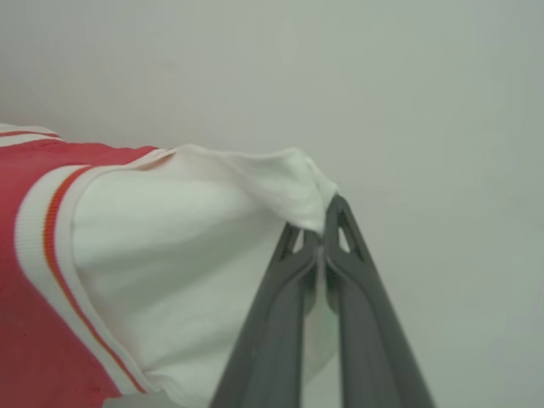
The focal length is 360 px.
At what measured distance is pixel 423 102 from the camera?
24.5 cm

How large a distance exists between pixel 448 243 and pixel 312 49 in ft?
0.605

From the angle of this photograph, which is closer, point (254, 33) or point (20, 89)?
point (254, 33)

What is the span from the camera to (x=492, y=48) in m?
0.220

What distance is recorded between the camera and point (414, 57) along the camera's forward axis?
0.777 feet

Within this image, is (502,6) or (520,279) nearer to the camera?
(502,6)

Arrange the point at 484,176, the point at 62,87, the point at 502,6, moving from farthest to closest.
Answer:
the point at 62,87, the point at 484,176, the point at 502,6

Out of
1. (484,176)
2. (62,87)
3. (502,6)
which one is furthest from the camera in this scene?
(62,87)

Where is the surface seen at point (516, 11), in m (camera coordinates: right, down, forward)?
(0.159, -0.126, 0.208)

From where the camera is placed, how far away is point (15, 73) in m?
0.282

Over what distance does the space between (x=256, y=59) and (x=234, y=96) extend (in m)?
0.032

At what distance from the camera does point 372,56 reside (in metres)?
0.244

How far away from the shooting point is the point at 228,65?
0.263 m

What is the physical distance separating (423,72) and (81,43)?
0.244m

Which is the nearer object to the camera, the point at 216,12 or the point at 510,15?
the point at 510,15

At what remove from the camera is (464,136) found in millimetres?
244

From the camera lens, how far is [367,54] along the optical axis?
0.800ft

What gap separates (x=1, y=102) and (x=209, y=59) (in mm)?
170

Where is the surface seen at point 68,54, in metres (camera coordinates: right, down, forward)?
(-0.147, -0.108, 0.269)

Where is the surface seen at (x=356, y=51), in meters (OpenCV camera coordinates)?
(0.060, -0.109, 0.245)

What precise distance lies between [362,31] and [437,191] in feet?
0.430

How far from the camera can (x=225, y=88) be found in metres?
0.267

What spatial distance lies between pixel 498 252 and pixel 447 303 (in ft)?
0.205
